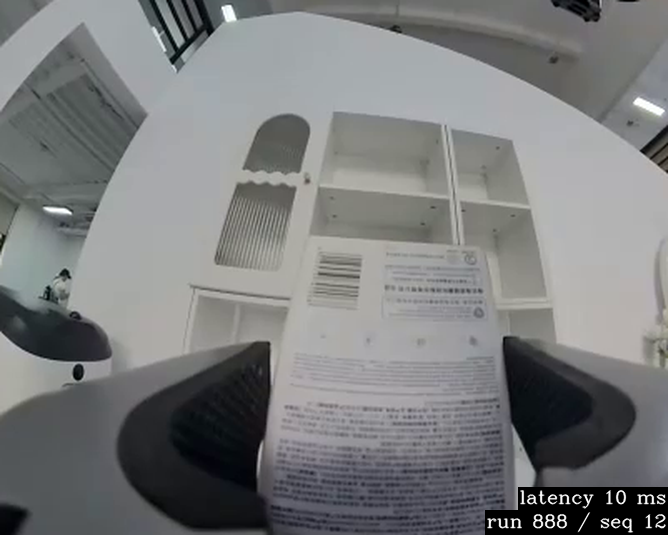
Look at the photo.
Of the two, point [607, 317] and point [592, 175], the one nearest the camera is point [607, 317].
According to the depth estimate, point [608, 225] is 0.778 m from the camera.
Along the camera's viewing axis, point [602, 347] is 0.672 m out.
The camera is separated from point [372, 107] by 1.106 m.
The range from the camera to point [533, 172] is 0.904 m.
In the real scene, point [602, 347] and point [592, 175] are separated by 0.916 m, point to point.
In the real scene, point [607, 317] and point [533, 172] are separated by 0.759 m, point to point.
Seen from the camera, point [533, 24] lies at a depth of 2.188 m.
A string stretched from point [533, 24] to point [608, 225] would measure 4.687 m.
